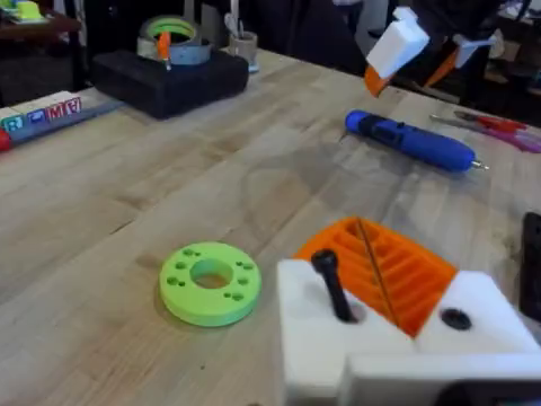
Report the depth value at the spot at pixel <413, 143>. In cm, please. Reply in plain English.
The distance from the camera to the spot at pixel <413, 143> is 63.7 centimeters.
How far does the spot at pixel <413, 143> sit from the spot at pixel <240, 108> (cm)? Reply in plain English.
In the real scene, the spot at pixel <240, 108> and the spot at pixel <413, 143> are separated by 29.6 centimeters, point to point.
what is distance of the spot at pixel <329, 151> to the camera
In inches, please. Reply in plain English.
From where the picture was taken, the spot at pixel <329, 151> is about 25.1 inches away.
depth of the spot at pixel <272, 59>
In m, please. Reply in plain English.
The z-distance from the camera to the spot at pixel <272, 59> is 1.003 meters.
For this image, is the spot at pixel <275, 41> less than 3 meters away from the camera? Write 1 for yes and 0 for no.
1
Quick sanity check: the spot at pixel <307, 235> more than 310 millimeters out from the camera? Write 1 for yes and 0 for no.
1
